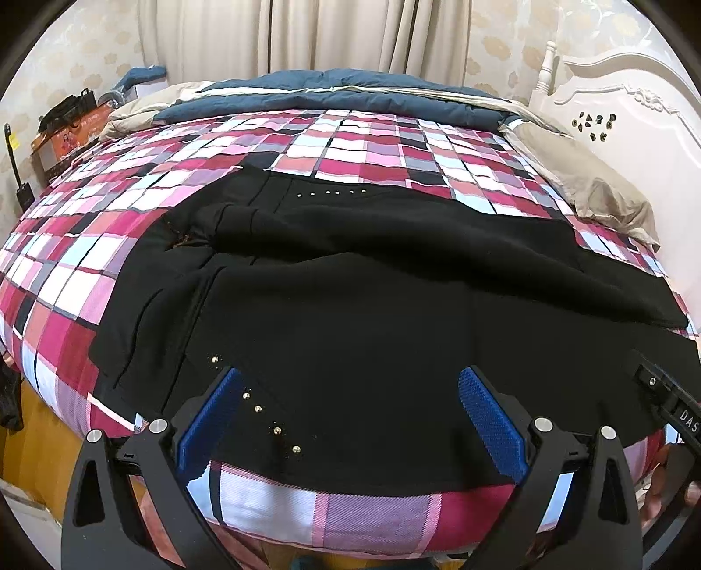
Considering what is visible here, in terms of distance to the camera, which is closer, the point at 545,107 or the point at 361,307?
the point at 361,307

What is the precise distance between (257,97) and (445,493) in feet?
3.19

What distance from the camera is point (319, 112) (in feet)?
2.15

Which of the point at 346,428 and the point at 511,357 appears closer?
the point at 346,428

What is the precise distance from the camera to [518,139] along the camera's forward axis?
2.002ft

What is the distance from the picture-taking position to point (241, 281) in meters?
0.20

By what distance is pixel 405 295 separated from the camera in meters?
0.20

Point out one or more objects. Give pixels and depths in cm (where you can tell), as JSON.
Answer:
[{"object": "headboard", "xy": [635, 113]}, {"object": "curtains", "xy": [306, 35]}, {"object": "checked bed", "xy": [95, 252]}, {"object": "folded blue duvet", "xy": [332, 96], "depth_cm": 65.9}, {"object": "bag", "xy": [63, 112]}]

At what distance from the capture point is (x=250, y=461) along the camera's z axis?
0.420 feet

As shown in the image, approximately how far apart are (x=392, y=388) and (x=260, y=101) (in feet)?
2.85

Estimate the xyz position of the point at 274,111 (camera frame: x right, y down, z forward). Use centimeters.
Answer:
(-23.5, -55.6, 66.3)

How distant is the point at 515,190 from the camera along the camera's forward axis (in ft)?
1.37

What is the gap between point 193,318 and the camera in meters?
0.17

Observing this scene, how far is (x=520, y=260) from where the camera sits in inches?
8.40

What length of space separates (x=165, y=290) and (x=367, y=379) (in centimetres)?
16.6

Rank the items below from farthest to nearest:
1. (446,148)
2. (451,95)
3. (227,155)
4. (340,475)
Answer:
(451,95) → (446,148) → (227,155) → (340,475)

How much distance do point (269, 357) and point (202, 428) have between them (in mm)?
98

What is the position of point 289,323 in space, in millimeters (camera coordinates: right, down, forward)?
(-43, 22, 183)
